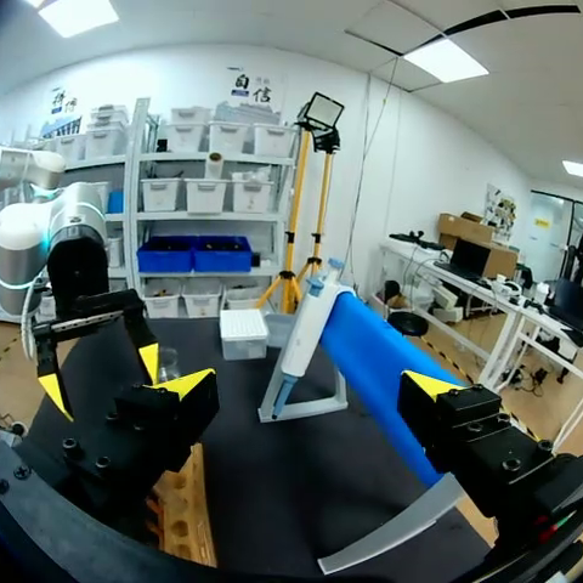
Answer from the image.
**Horizontally in the photo, is the path from the stand at (340, 395) to the white tip box at (242, 334) to the right or to the left?**
left

**The stand at (340, 395) is fixed. To meet it, should the pipette at (307, 321) go farther from the camera or closer to the camera? Reply with one of those two words.**
farther

**the move from the white tip box at (242, 334) to the pipette at (307, 321) in camera left/right, up/down, forward/back? Report lengths in inches.**
right: 5.7 inches, up: 2.7 inches, back: 10.4 inches

